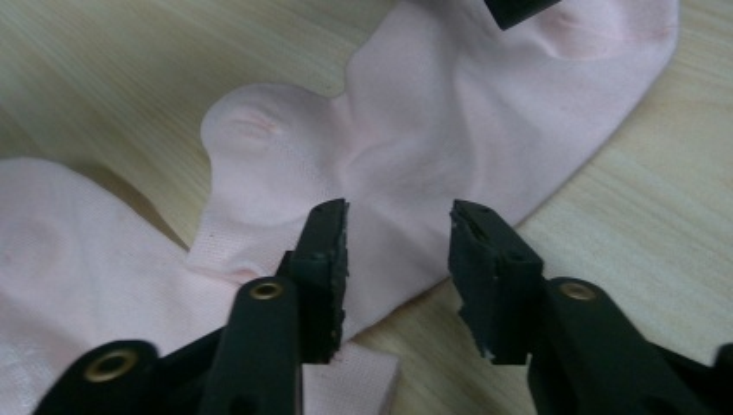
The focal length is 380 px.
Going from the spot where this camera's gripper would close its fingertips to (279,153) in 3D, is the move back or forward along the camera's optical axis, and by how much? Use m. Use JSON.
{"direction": "forward", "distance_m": 0.019}

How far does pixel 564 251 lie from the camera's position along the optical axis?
0.372ft

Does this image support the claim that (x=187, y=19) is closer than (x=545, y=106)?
No

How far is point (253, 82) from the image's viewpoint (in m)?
0.155

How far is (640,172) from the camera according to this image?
118 millimetres

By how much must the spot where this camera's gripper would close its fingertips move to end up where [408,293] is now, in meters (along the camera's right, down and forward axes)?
(0.004, 0.018, 0.002)

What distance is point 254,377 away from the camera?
0.052m

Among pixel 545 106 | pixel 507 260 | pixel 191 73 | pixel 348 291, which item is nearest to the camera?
pixel 507 260

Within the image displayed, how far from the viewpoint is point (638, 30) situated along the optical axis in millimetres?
135

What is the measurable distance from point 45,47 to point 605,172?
25.3cm

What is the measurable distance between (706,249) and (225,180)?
0.152 metres

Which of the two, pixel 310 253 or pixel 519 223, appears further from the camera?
pixel 519 223

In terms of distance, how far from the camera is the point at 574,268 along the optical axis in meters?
0.111

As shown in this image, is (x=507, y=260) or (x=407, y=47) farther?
(x=407, y=47)

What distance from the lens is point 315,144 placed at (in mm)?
132

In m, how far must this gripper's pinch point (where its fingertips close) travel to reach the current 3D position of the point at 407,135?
0.037

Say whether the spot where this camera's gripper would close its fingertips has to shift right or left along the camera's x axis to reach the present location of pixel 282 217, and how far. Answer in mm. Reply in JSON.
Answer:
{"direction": "left", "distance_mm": 34}

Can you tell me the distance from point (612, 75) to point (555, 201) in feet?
0.175

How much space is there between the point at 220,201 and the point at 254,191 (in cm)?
1.4

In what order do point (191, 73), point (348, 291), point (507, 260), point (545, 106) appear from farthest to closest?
point (191, 73) → point (545, 106) → point (348, 291) → point (507, 260)

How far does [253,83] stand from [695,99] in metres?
0.156

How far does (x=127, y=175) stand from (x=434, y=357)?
13.5cm

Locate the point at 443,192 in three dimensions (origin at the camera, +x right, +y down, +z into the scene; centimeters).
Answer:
(2.2, -0.4, 10.6)

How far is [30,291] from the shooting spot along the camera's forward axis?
13.8 centimetres

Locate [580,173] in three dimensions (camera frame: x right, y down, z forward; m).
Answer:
(0.070, -0.011, 0.121)

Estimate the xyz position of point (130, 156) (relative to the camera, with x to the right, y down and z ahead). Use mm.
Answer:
(-96, -21, 152)

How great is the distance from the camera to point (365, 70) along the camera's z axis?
13.9 cm
